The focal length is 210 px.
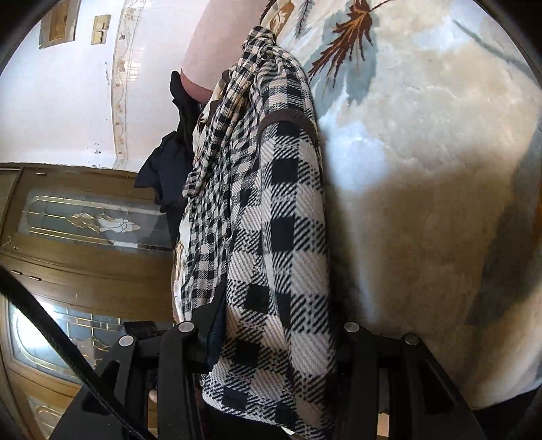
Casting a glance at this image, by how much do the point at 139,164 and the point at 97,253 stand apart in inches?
27.93

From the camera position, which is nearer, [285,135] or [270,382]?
[270,382]

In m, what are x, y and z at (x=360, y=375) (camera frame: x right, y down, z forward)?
(0.030, 0.047, 0.050)

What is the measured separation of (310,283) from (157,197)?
38.09 inches

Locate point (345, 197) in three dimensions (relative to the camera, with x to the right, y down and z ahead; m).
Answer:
(0.039, -0.017, 0.099)

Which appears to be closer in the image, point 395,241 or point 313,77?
point 395,241

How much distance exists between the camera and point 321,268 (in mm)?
82

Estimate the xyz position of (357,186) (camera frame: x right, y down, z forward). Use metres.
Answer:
(0.044, -0.022, 0.093)

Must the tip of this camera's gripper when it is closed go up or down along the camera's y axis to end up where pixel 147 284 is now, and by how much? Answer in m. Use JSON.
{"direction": "down", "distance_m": 0.294}

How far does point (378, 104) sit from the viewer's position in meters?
0.08

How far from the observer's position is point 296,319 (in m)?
0.07

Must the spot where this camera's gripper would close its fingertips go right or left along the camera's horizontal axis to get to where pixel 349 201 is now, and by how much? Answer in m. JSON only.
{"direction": "right", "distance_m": 0.039}

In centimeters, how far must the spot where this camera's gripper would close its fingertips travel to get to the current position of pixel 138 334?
29.6

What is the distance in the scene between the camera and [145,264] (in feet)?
3.74

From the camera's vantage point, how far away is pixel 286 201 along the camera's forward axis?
0.299ft

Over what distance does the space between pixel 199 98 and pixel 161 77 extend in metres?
0.38

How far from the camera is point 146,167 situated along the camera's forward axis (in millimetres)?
761

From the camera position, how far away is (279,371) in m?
0.08

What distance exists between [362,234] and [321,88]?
0.372ft

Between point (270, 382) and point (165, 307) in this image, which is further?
point (165, 307)

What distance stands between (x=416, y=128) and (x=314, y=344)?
0.325 feet

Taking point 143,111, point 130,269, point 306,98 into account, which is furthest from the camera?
point 130,269

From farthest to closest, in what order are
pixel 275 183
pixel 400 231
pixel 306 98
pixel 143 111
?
pixel 143 111 > pixel 306 98 > pixel 275 183 > pixel 400 231

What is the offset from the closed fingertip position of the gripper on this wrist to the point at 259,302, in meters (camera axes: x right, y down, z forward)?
(-0.005, -0.004, -0.036)

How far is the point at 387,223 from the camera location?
0.08 meters

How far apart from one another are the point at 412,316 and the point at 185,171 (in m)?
0.76

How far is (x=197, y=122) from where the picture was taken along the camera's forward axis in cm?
62.8
